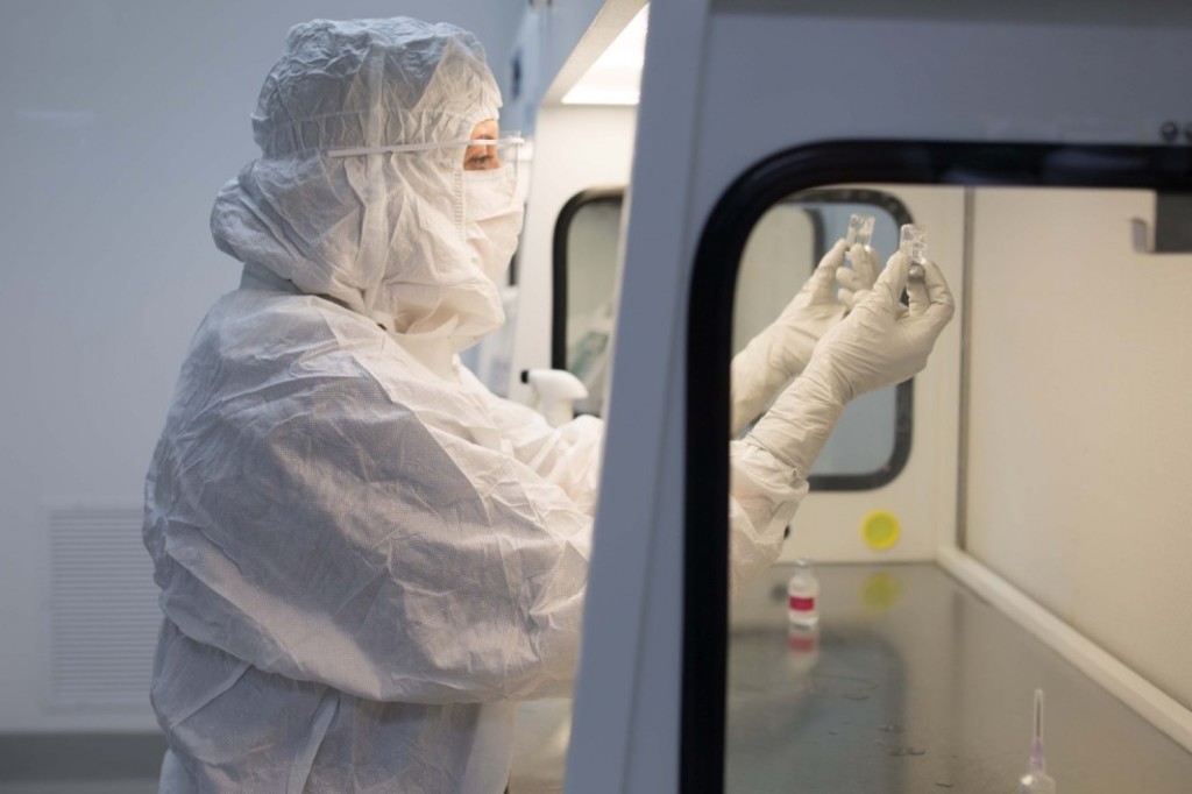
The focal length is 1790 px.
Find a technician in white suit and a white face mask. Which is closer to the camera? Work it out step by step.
Technician in white suit: pixel (401, 454), depth ≈ 164.8 cm
White face mask: pixel (492, 217), depth ≈ 191.4 cm
Depths: 164.8 < 191.4
Answer: technician in white suit
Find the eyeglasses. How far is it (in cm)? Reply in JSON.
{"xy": [469, 156], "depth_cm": 191.3}
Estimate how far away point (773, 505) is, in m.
1.51
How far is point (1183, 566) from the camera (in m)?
1.65
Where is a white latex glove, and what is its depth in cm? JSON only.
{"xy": [857, 361], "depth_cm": 151.9}
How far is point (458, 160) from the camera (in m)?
1.88
